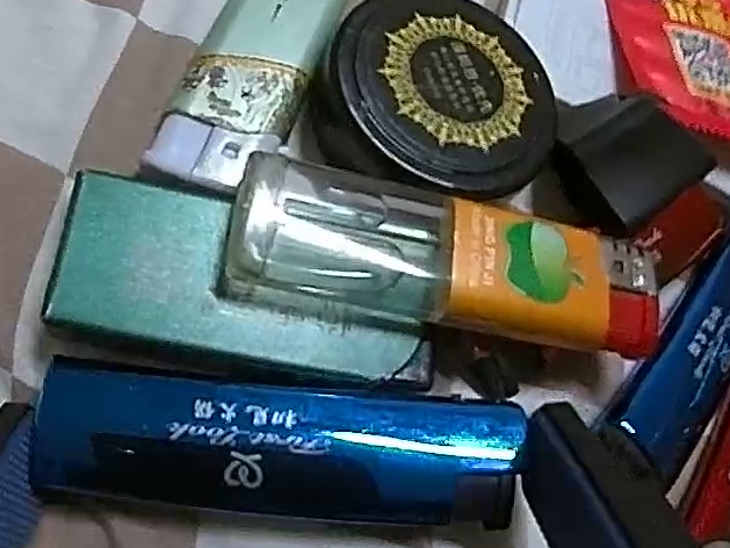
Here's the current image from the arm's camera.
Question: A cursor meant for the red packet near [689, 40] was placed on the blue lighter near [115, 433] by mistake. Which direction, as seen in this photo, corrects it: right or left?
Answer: Right

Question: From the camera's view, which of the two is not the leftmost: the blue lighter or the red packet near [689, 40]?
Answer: The red packet

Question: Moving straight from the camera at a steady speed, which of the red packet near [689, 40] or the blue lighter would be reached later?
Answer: The red packet

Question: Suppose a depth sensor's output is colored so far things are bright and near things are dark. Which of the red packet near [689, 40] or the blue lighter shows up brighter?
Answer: The red packet

